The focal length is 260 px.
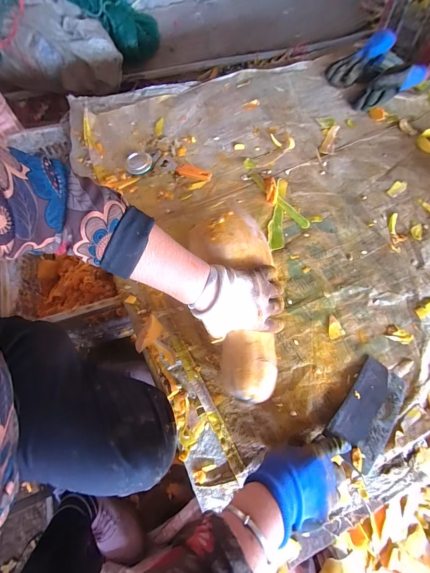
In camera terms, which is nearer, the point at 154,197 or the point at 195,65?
the point at 154,197

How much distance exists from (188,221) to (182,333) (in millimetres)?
235

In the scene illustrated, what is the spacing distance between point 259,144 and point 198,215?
0.26 m

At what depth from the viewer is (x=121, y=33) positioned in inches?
43.82

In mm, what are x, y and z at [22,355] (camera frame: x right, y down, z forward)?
(-260, 93, 355)

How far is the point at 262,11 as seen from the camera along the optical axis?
1.30 meters

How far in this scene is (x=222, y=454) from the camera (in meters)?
0.41

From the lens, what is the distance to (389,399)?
445mm

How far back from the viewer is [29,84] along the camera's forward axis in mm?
1046

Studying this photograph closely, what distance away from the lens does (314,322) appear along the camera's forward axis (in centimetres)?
49.2

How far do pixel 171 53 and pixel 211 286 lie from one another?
1.43m

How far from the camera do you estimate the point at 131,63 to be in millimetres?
1157

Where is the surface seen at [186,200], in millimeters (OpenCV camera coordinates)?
(-62, -190, 579)

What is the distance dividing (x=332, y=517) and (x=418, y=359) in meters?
0.29

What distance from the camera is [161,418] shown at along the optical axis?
0.38 meters

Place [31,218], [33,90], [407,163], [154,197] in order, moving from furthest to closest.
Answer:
[33,90]
[407,163]
[154,197]
[31,218]

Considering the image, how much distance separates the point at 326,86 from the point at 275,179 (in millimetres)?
381

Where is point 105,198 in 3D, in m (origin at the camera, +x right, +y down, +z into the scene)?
(-0.119, -0.096, 0.285)

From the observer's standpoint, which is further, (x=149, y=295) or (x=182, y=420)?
(x=149, y=295)

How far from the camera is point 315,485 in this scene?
0.32 m

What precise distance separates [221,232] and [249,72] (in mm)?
630

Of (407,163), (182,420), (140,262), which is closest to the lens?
(140,262)

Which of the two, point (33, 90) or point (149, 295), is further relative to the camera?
point (33, 90)
